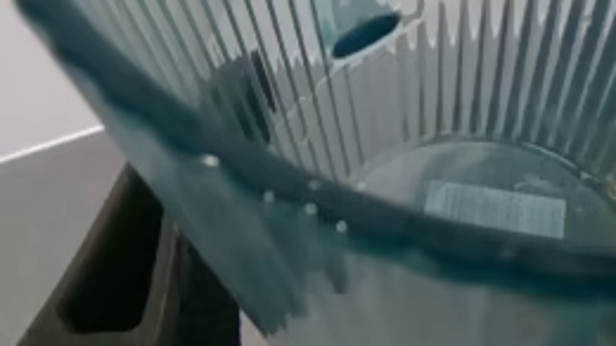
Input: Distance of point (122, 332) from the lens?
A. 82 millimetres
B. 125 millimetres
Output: A
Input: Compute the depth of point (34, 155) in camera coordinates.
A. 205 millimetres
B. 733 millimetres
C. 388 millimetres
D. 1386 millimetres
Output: B
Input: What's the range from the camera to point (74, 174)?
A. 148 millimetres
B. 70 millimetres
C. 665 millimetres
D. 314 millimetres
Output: C
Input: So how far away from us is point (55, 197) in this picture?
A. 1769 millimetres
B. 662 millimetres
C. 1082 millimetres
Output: B
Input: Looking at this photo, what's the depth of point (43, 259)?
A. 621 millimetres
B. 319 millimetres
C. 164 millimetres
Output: A
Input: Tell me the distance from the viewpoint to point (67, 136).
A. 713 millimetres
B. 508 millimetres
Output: A
